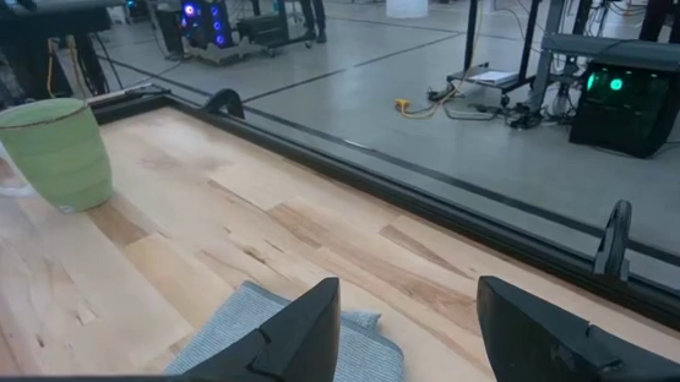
side-to-side offset of the green mug from fingertips left: 32.7 centimetres
Ignoring left-right and up-down, how far ahead of the fingers along the gripper's pointing direction is the green mug? 29.0 centimetres
